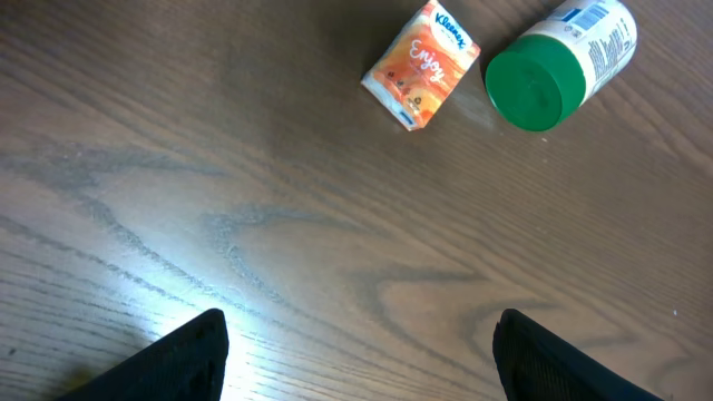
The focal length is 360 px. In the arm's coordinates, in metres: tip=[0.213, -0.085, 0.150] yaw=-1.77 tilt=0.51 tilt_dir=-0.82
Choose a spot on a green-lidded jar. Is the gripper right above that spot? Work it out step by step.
Green-lidded jar: pixel (568, 56)
Spot straight below the gripper: (283, 239)
Error right in the picture: about 0.172 m
Error up in the picture: about 0.122 m
Picture right, in the arm's axes = (cos(yaw), sin(yaw)) = (cos(-1.77), sin(-1.77)) = (-0.198, -0.980)
Picture up, in the arm's axes = (-sin(yaw), cos(yaw)) = (0.980, -0.198)
Move = error right * picture right + error up * picture up = 0.172 * (-0.198, -0.980) + 0.122 * (0.980, -0.198) = (0.086, -0.193) m
New position = tip + move = (0.213, -0.085) + (0.086, -0.193) = (0.299, -0.278) m
Length of the move = sqrt(0.086^2 + (-0.193)^2) = 0.211 m
Lined up (within 0.02 m)? 0.211 >= 0.02, so no
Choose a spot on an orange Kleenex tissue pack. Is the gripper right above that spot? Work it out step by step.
Orange Kleenex tissue pack: pixel (412, 79)
Spot straight below the gripper: (283, 239)
Error right in the picture: about 0.079 m
Error up in the picture: about 0.107 m
Picture right, in the arm's axes = (cos(yaw), sin(yaw)) = (cos(-1.77), sin(-1.77)) = (-0.198, -0.980)
Picture up, in the arm's axes = (-sin(yaw), cos(yaw)) = (0.980, -0.198)
Move = error right * picture right + error up * picture up = 0.079 * (-0.198, -0.980) + 0.107 * (0.980, -0.198) = (0.089, -0.099) m
New position = tip + move = (0.213, -0.085) + (0.089, -0.099) = (0.302, -0.184) m
Length of the move = sqrt(0.089^2 + (-0.099)^2) = 0.133 m
Lined up (within 0.02 m)? 0.133 >= 0.02, so no
